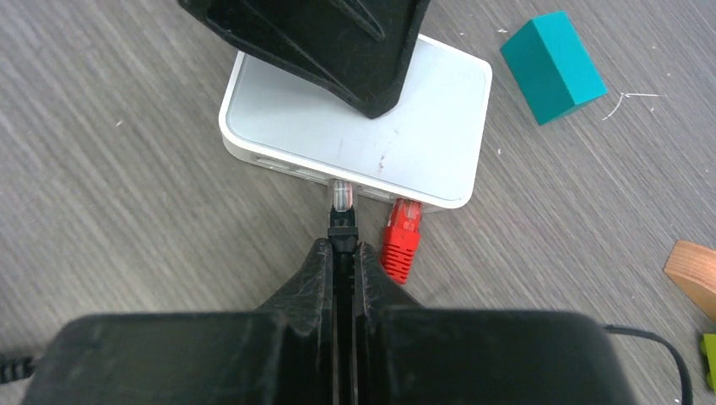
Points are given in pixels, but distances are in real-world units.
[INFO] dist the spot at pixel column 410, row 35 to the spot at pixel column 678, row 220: 21 centimetres
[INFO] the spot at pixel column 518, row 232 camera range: 18 centimetres
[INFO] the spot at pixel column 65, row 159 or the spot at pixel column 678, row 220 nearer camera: the spot at pixel column 65, row 159
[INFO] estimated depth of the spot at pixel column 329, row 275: 10 centimetres
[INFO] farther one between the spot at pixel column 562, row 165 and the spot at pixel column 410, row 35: the spot at pixel column 562, row 165
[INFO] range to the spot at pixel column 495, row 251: 17 centimetres
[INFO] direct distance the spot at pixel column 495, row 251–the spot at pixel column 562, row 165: 7 centimetres
